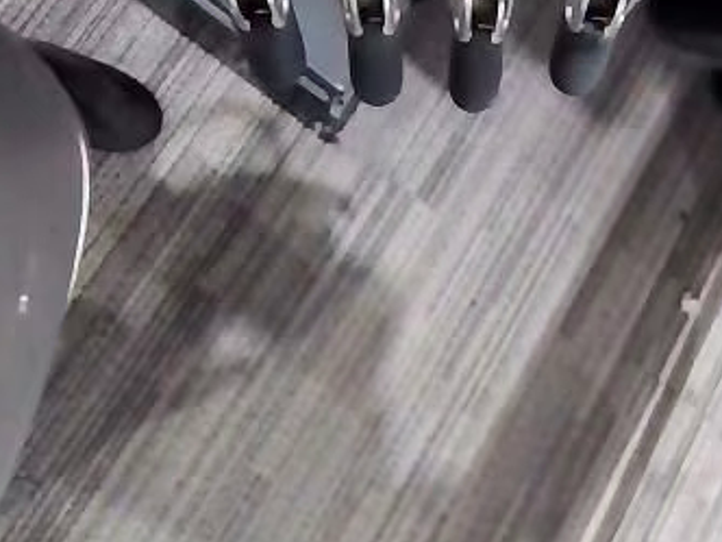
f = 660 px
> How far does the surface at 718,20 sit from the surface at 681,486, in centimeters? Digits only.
86.7
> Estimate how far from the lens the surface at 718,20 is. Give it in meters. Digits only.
0.065
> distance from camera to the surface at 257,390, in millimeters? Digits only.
621
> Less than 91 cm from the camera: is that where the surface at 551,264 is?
Yes.
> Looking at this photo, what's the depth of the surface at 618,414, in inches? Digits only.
29.7
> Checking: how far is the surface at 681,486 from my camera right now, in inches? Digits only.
31.3
